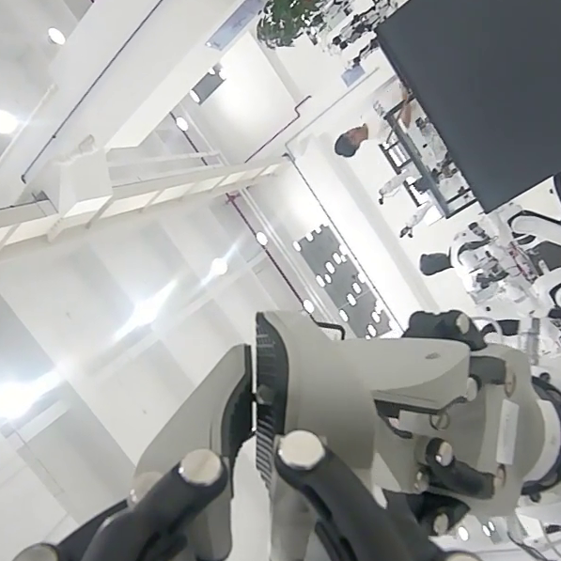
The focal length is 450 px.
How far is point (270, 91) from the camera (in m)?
6.142
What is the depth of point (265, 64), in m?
5.986
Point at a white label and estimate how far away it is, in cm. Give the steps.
Position in the image: (508, 426)
Edges: (504, 465), (511, 400)
Span in pixels = √((511 − 504)² + (465 − 400)²) = 65 px
True span ≈ 2.9 cm
Distance from the camera = focal length × true span / span in pixels = 450 × 2.9 / 65 = 20.1 cm
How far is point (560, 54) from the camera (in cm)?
136.0
